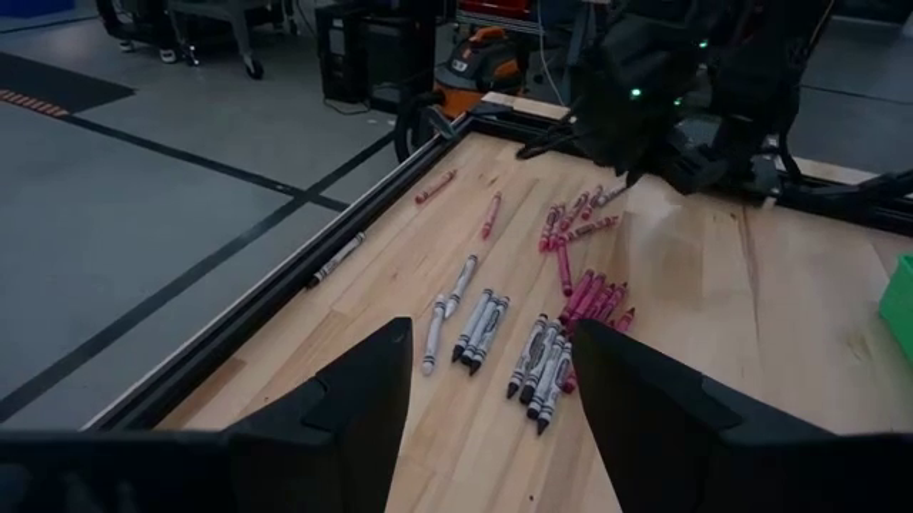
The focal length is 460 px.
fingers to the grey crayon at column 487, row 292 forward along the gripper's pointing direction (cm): 28.6
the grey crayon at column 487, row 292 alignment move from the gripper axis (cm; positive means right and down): 1.4, 11.4
